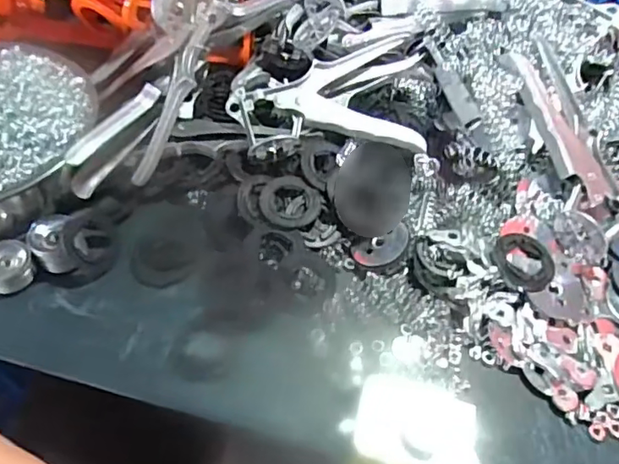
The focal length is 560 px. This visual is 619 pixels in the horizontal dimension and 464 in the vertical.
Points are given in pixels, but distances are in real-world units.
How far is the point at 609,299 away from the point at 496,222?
101 millimetres

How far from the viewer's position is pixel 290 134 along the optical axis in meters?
0.460

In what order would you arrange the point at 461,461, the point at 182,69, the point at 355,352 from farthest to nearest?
the point at 182,69 > the point at 355,352 > the point at 461,461

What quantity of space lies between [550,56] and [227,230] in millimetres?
289

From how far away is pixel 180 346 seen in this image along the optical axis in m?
0.401

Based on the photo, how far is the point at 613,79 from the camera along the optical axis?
471mm

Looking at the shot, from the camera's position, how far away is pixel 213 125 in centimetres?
48.9

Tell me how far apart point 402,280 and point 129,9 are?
1.044 ft

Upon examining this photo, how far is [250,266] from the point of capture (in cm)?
42.5

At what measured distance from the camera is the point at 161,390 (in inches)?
15.18

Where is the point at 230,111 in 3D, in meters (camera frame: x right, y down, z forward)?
(-0.066, -0.102, 0.470)

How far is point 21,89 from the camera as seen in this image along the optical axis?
16.98 inches

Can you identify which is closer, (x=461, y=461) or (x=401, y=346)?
(x=461, y=461)

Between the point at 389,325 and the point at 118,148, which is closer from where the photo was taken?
the point at 389,325

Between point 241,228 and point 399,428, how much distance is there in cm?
18.6

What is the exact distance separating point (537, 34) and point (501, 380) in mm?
273

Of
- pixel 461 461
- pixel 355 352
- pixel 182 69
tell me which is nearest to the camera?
pixel 461 461

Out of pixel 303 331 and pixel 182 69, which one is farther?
pixel 182 69

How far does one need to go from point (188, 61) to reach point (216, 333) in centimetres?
22.3

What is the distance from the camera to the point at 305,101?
46.9cm

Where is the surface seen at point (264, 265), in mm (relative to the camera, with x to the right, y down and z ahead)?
(-34, 26, 426)

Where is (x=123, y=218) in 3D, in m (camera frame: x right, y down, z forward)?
(-0.149, -0.011, 0.454)

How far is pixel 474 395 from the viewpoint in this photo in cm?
37.8
